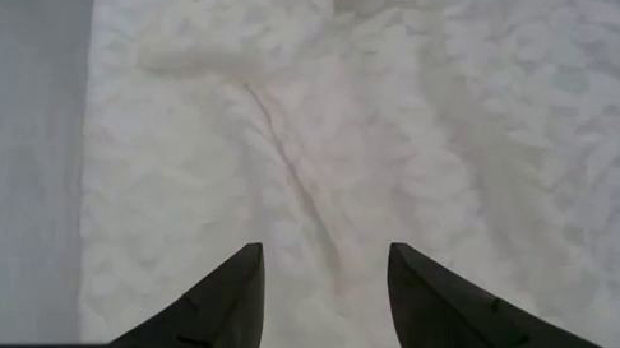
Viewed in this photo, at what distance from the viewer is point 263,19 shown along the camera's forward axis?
23.4 centimetres

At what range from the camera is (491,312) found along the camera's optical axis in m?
0.07

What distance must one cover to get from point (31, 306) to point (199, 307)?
14.9cm

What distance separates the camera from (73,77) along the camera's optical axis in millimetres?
212

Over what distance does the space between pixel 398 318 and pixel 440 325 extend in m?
0.02

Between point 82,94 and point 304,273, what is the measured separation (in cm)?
14.7

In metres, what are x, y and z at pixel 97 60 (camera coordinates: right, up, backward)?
(-0.114, 0.061, -0.216)

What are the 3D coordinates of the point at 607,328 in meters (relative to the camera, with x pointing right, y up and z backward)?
(0.132, -0.069, -0.185)

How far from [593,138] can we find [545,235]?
0.207 ft

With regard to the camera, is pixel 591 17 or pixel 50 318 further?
pixel 591 17

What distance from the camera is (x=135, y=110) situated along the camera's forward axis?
0.680 ft

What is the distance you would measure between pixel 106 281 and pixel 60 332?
0.090ft

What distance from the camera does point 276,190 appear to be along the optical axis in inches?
7.78

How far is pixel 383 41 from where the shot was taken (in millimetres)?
235

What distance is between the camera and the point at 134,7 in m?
0.23

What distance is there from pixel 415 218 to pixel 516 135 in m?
0.07

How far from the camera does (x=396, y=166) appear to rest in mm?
207

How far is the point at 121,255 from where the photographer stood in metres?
0.18

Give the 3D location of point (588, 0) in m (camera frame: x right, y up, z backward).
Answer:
(0.156, 0.097, -0.242)
